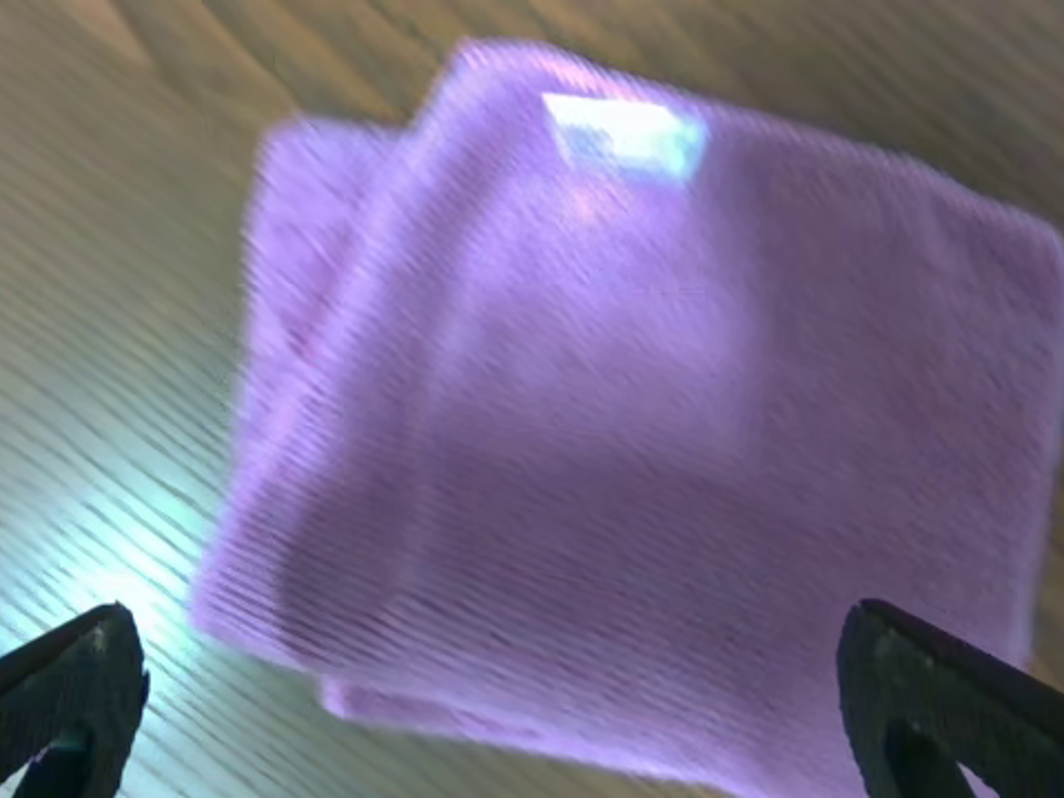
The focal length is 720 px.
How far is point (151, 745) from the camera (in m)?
0.16
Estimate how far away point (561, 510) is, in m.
0.15
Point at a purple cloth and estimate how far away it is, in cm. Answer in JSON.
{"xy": [650, 417], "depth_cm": 15.6}
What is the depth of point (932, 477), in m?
0.16
